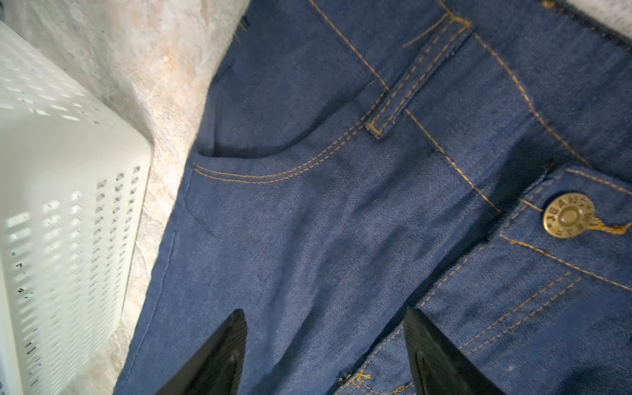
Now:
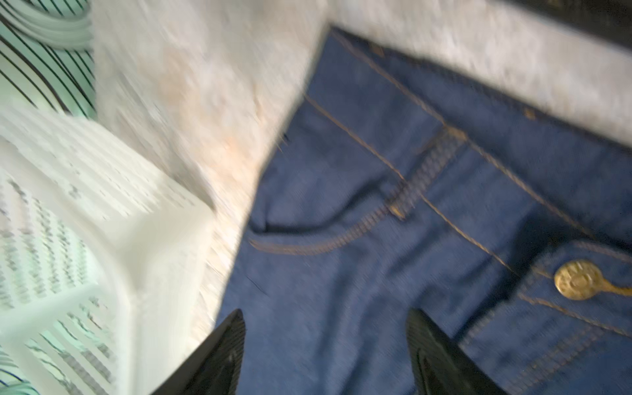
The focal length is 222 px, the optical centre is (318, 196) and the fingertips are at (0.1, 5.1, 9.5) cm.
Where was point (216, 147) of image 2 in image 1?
[153, 60]
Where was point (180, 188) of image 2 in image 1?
[109, 110]
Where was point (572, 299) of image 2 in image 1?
[556, 237]
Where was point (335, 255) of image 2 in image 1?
[296, 185]
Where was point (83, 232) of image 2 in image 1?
out of view
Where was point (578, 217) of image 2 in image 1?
[576, 145]
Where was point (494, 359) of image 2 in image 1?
[459, 312]
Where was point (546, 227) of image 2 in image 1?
[540, 154]
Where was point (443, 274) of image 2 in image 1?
[416, 211]
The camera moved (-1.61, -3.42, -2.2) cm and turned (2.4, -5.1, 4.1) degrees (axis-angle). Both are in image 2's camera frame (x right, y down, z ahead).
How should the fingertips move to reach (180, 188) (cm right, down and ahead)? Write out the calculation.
Match in image 1: (109, 110)
Lens distortion: small, but non-square pixels can throw off triangulation
Depth by eye ≈ 21.3 cm
Right of the camera = (x - centre x) · depth / focal length = (180 - 318) · 21.3 / 222 = -13.2 cm
Down from the camera = (y - centre y) · depth / focal length = (188 - 196) · 21.3 / 222 = -0.8 cm
Offset = (right, down, depth) - fingertips = (-13.2, -0.8, 21.3) - (0.1, 5.1, 9.5) = (-13.3, -5.9, 11.8) cm
Would closing now pinch that exact spot? no
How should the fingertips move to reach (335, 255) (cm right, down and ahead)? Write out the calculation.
Match in image 1: (296, 185)
Lens distortion: small, but non-square pixels can throw off triangulation
Depth by eye ≈ 17.7 cm
Right of the camera ≈ 1.4 cm
Down from the camera ≈ 4.4 cm
Offset = (right, down, depth) - fingertips = (1.4, 4.4, 17.7) - (0.1, 5.1, 9.5) = (1.3, -0.7, 8.2) cm
Would closing now pinch that exact spot? no
